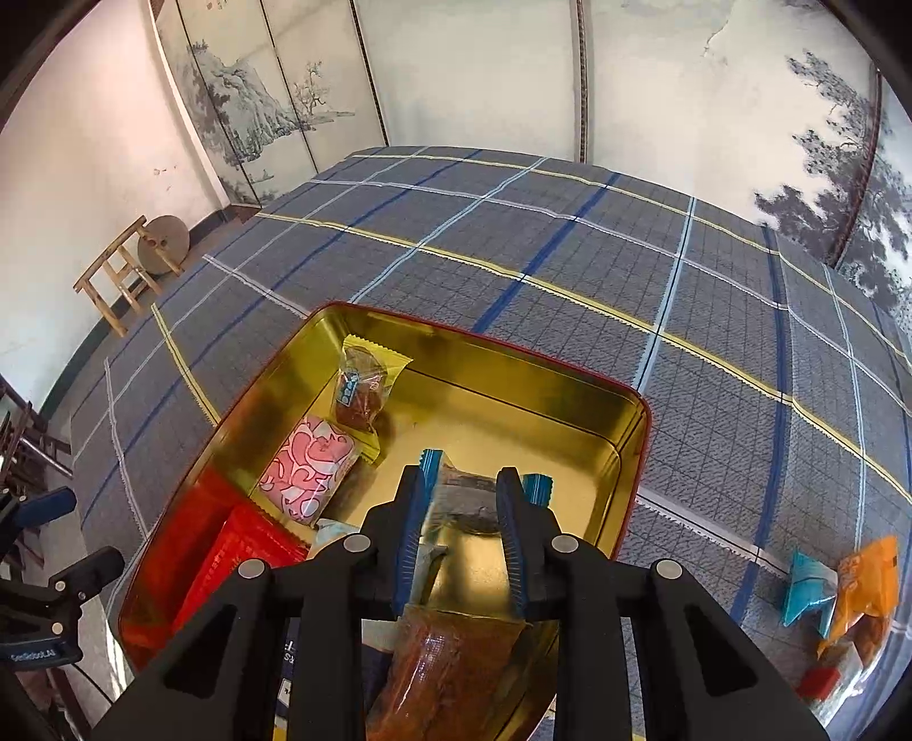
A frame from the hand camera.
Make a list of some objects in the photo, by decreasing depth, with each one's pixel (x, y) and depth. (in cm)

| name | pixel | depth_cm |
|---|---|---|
| yellow snack packet | [368, 372] | 17.3 |
| pink wrapped candy | [305, 472] | 15.0 |
| red snack packet | [247, 533] | 14.7 |

